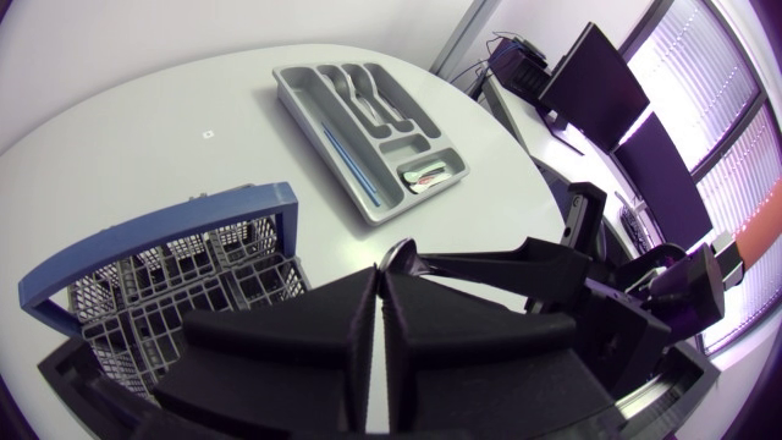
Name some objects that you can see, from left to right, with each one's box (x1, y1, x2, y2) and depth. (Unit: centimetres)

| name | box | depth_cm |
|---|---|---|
| gray cutlery tray | [272, 62, 469, 225] | 50.7 |
| black desktop computer | [491, 38, 551, 106] | 103.5 |

